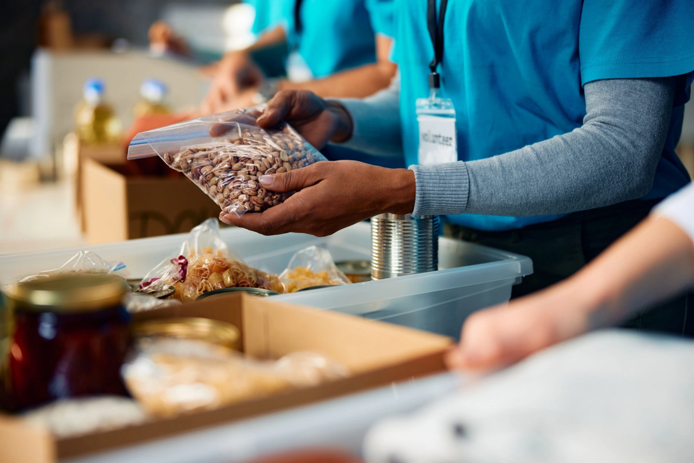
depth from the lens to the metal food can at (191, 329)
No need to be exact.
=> 69 cm
